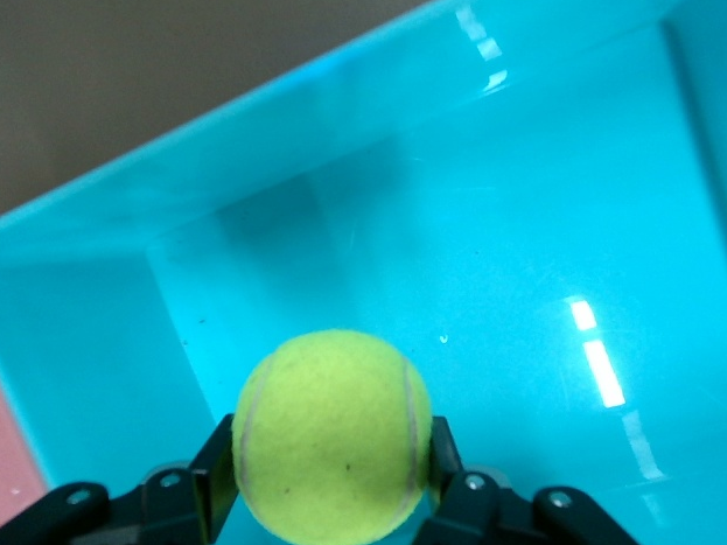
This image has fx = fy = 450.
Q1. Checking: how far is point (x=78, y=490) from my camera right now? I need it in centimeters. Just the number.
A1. 10.7

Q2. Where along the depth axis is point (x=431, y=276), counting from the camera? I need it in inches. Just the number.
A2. 9.8

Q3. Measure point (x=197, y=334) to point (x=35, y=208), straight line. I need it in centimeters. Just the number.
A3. 13.6

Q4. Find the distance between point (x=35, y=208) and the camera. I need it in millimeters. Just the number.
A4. 163

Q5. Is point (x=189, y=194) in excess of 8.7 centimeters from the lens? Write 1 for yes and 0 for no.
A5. 1

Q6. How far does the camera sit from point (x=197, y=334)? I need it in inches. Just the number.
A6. 11.1

